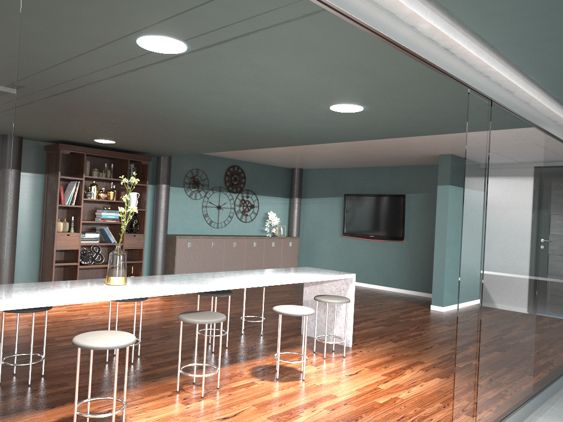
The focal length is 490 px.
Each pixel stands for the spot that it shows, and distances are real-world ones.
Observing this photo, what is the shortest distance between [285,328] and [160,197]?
3.39m

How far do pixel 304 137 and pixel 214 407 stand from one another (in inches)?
112

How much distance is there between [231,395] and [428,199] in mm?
5900

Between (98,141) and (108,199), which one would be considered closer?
(98,141)

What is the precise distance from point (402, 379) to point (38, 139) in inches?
209

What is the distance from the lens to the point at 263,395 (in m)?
3.28

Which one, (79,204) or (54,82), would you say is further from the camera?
(79,204)

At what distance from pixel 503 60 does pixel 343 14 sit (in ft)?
3.98

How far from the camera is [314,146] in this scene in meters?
6.92

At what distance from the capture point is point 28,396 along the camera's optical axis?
3038 mm

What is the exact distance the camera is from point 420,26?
189cm

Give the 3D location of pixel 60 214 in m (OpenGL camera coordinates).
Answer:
(-3.02, -0.05, -6.65)

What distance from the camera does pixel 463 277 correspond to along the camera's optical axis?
2399 millimetres

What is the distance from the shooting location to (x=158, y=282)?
3.40 meters

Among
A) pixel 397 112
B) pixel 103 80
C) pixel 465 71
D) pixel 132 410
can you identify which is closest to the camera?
pixel 465 71

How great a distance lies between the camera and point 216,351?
167 inches

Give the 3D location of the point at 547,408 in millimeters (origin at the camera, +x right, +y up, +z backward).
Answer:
(1814, -1346, -3320)

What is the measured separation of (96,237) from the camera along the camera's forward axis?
667cm

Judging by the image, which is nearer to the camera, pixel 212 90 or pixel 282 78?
pixel 282 78

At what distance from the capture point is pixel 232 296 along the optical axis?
711 cm

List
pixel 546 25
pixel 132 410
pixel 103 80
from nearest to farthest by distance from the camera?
pixel 546 25
pixel 132 410
pixel 103 80

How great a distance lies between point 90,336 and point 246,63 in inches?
66.7

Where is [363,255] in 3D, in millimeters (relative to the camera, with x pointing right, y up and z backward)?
(1526, -822, -9055)
